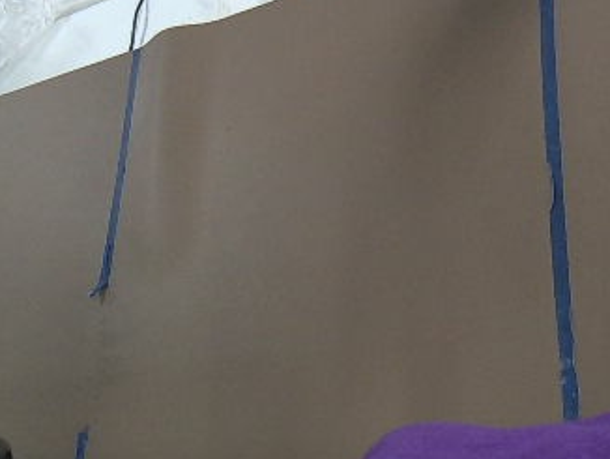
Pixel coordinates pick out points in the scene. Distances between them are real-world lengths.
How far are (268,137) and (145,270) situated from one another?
15.4 cm

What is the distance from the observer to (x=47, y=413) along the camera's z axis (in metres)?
0.745

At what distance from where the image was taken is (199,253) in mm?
710

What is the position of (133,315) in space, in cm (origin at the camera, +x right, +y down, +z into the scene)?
(-14.2, 7.2, 72.8)

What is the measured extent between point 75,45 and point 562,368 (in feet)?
2.590

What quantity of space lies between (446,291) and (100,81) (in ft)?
1.489

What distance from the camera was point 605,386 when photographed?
49.2 centimetres

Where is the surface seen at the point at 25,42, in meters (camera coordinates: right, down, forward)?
(-0.362, -0.243, 1.147)

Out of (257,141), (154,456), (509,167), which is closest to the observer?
(509,167)

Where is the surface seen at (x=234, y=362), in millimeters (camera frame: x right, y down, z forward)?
(-53, 100, 651)

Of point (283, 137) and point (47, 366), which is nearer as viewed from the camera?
point (283, 137)

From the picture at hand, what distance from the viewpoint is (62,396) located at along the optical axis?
0.742 meters

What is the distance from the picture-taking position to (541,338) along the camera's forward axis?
52.4cm

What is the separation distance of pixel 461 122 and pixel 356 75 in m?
0.109

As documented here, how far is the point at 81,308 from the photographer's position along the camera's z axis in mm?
767

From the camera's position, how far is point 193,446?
0.646m

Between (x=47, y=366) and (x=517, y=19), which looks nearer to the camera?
(x=517, y=19)

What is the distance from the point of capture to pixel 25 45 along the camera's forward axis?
1.146 meters

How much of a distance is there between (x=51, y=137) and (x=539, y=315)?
54.7cm

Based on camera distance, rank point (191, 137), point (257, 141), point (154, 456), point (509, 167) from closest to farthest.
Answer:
1. point (509, 167)
2. point (154, 456)
3. point (257, 141)
4. point (191, 137)

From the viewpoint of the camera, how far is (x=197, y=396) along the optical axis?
66.0 centimetres

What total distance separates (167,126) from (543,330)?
0.406m

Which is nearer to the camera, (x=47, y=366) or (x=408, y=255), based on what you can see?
(x=408, y=255)
